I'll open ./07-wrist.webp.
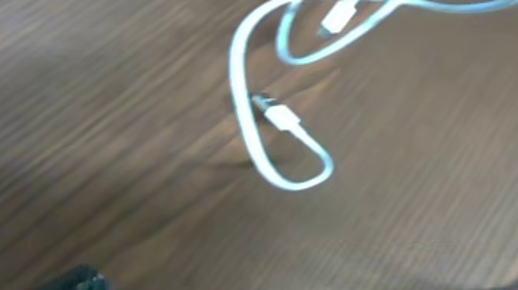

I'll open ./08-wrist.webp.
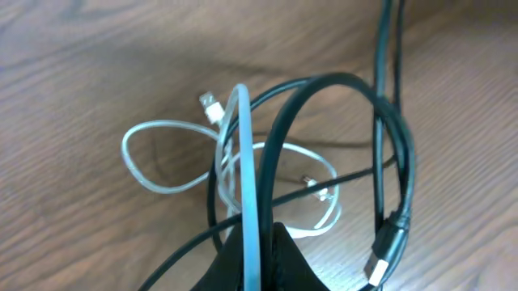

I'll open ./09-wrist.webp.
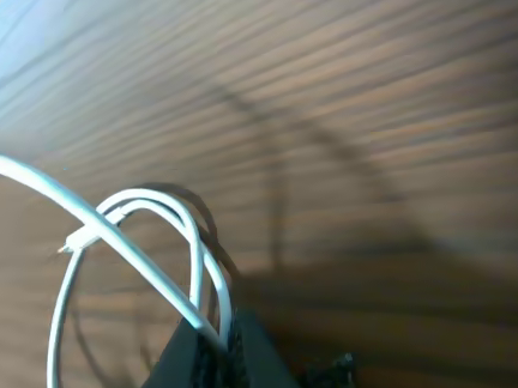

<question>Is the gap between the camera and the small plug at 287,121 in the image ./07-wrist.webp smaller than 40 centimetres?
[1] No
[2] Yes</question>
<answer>[2] Yes</answer>
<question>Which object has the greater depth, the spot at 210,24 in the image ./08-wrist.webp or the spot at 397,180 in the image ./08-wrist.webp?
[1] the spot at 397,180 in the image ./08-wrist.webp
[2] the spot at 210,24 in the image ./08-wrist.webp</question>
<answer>[2] the spot at 210,24 in the image ./08-wrist.webp</answer>
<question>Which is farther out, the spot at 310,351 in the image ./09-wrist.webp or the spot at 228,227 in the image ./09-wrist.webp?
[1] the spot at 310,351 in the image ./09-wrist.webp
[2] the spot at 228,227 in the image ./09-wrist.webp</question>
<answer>[2] the spot at 228,227 in the image ./09-wrist.webp</answer>
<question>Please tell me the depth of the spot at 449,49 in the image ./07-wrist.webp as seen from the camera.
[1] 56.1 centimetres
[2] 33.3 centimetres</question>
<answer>[2] 33.3 centimetres</answer>
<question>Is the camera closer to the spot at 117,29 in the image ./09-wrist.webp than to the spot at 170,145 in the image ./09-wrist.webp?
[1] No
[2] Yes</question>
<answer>[1] No</answer>
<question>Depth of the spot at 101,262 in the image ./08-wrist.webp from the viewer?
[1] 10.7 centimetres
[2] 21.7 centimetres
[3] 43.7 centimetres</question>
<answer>[2] 21.7 centimetres</answer>
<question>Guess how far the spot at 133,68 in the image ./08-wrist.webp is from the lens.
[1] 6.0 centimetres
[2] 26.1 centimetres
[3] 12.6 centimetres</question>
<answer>[2] 26.1 centimetres</answer>
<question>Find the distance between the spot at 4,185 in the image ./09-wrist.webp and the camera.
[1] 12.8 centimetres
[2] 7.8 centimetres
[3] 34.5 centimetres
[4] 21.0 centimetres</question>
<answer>[4] 21.0 centimetres</answer>
